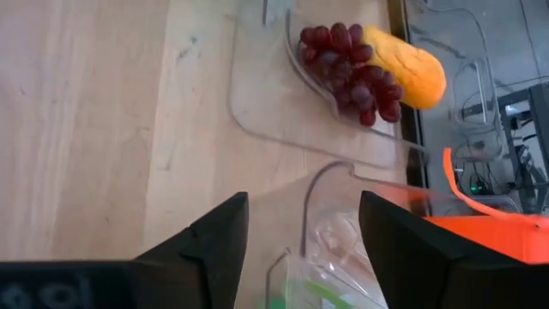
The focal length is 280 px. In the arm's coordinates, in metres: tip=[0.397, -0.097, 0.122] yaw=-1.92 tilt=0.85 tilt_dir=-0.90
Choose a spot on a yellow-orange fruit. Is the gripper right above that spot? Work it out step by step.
Yellow-orange fruit: pixel (407, 69)
Spot straight below the gripper: (206, 225)
Gap right in the image ≈ 0.181 m
Gap up in the image ≈ 0.164 m
Image right, in the arm's axes = (cos(yaw), sin(yaw)) = (cos(-1.92), sin(-1.92)) = (-0.342, -0.940)
Image up, in the arm's axes = (-sin(yaw), cos(yaw)) = (0.940, -0.342)
Move = gap right · image right + gap up · image up = 0.181 · (-0.342, -0.940) + 0.164 · (0.940, -0.342) = (0.092, -0.226) m
New position = tip + move = (0.397, -0.097) + (0.092, -0.226) = (0.489, -0.323) m
Distance to move = √(0.092² + (-0.226)²) = 0.244 m
Lined up (within 0.02 m)? 0.244 ≥ 0.02, so no
